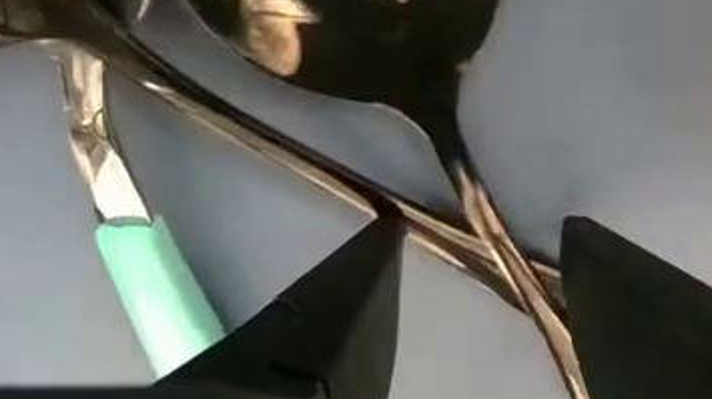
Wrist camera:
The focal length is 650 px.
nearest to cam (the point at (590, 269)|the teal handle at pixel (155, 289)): The point at (590, 269).
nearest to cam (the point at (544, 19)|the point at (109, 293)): The point at (544, 19).
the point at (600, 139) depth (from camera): 9.5cm.
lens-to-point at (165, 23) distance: 10.3cm.
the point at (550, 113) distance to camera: 9.4cm.
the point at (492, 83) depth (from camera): 9.4cm.
